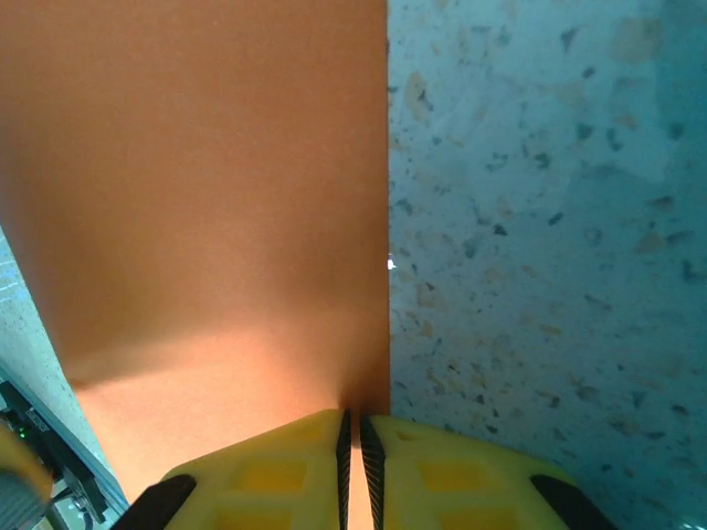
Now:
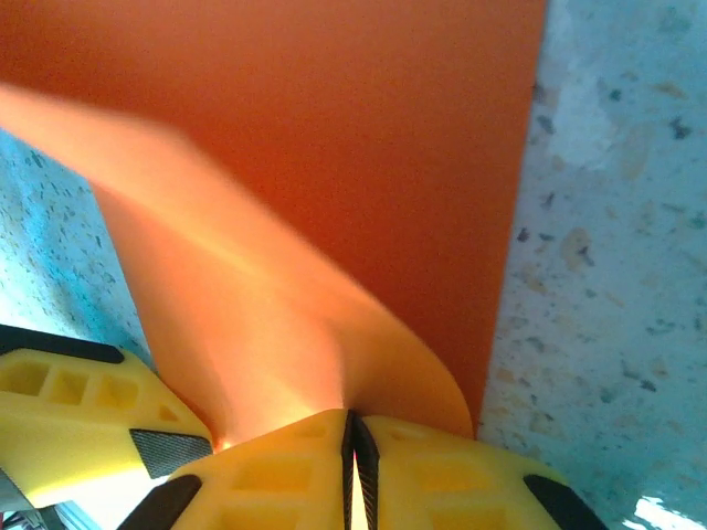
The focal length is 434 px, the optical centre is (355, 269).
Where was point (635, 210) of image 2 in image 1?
[453, 40]
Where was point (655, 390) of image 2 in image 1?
[506, 233]
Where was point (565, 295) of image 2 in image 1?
[417, 147]
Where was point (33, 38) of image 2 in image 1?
out of view
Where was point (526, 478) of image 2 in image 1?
on the gripper
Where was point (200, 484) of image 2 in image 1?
on the gripper
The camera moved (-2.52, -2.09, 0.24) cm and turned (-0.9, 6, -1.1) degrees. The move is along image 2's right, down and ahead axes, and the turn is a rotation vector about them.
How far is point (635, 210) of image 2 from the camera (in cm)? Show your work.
In image 1: (453, 40)
Lens distortion: small
Corrected for the turn = (453, 40) rotated by (0.9, -6, 1.1) degrees = (411, 37)
Parallax in x = 411 − 635 = -224 px
Pixels from centre = 411 − 355 = 56 px
Depth = (focal length × move right − pixels from centre × move ahead) / parallax = (434 × (-2.52) − 56 × 0.24) / (-224) = (-1093.68 − 13.44) / (-224) = -1107.12 / (-224) = 4.9 cm
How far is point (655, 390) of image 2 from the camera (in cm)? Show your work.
In image 1: (506, 233)
Lens distortion: small
Corrected for the turn = (506, 233) rotated by (0.9, -6, 1.1) degrees = (458, 230)
Parallax in x = 458 − 655 = -197 px
Pixels from centre = 458 − 355 = 103 px
Depth = (focal length × move right − pixels from centre × move ahead) / parallax = (434 × (-2.52) − 103 × 0.24) / (-197) = (-1093.68 − 24.72) / (-197) = -1118.4 / (-197) = 5.7 cm
